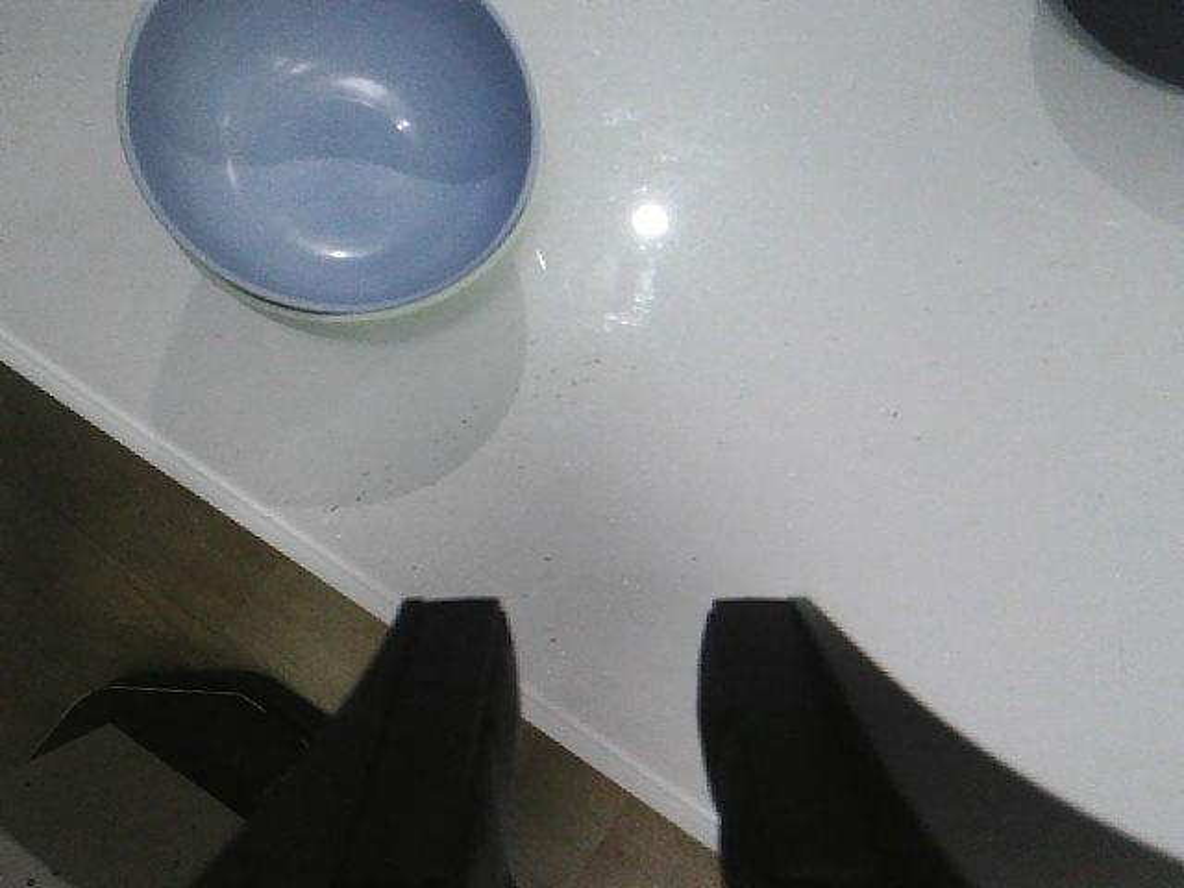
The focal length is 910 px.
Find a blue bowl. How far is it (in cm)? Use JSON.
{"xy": [335, 152], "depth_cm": 36.0}
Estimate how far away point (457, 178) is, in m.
0.360
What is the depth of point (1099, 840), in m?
0.068
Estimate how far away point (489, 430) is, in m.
0.351
